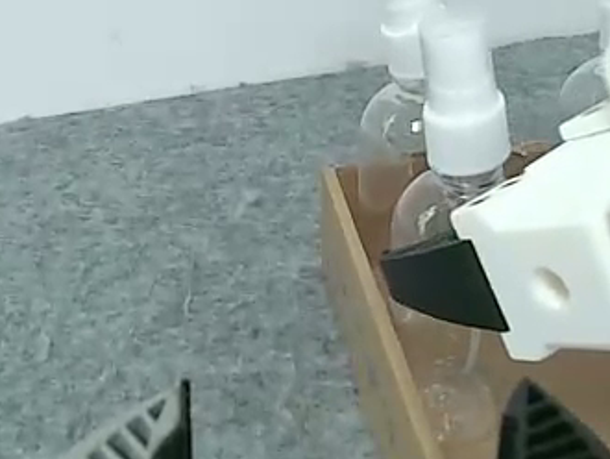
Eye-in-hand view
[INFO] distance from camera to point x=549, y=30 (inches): 25.1
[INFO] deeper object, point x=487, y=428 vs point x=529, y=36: point x=529, y=36
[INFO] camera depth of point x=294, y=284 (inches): 16.3
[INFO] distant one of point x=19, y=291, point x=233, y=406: point x=19, y=291
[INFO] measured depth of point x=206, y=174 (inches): 19.4
